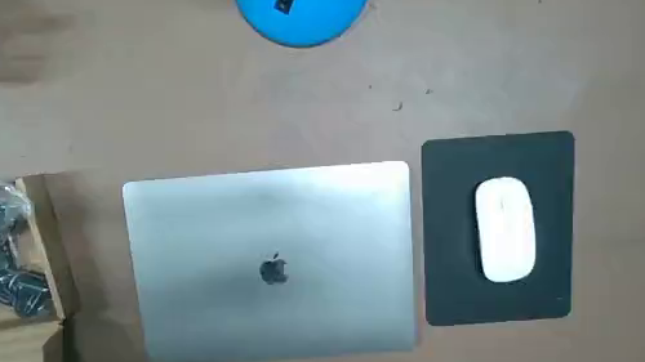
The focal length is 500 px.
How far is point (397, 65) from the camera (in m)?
0.514
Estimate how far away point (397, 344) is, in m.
0.569
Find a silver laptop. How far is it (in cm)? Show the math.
Pixel: (265, 264)
Endpoints: (136, 275), (411, 254)
Size in the image = √((411 − 136)² + (275 − 254)²) = 276 px
Physical size ≈ 30.6 cm
Distance = focal length × physical size ÷ size in the image = 500 × 30.6 ÷ 276 = 55.4 cm
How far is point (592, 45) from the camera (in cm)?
51.0
